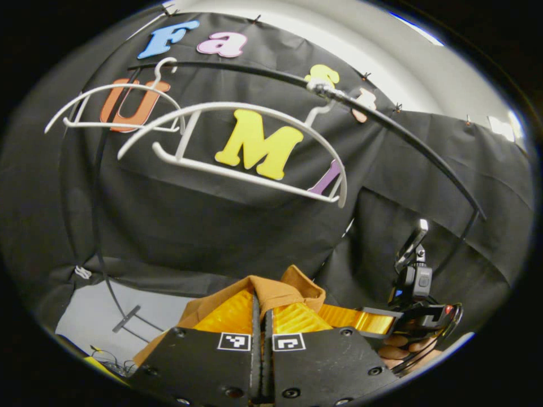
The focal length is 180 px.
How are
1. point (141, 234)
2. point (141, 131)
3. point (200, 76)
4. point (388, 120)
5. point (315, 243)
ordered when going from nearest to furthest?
point (141, 131)
point (388, 120)
point (200, 76)
point (141, 234)
point (315, 243)

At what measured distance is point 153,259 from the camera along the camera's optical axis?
0.721m

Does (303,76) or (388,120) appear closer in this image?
(388,120)

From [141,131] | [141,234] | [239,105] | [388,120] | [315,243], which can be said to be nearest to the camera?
[141,131]

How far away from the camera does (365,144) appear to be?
78.6 cm

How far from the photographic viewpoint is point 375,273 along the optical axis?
70.8 cm

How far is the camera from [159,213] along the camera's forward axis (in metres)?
0.643

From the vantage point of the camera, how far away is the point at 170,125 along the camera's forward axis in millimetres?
534

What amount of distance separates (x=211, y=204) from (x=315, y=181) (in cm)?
47.6

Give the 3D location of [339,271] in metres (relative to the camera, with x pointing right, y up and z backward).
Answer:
(0.408, -0.460, -0.949)

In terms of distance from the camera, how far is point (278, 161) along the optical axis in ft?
2.389

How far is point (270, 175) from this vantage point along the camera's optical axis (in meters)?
0.746

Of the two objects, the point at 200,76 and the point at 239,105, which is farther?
the point at 200,76

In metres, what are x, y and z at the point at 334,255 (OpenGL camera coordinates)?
(0.396, -0.365, -1.029)

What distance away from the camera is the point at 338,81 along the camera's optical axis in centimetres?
62.5

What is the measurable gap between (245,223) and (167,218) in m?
0.350

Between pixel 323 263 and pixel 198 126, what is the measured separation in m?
1.126

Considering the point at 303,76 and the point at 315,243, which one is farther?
the point at 315,243

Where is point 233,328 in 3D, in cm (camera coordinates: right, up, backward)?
(-1.9, -7.5, -7.1)

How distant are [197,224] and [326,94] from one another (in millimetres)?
714

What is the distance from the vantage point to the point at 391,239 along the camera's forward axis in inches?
26.69

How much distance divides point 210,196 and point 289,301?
64.2 cm

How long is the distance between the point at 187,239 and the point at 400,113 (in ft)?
4.570
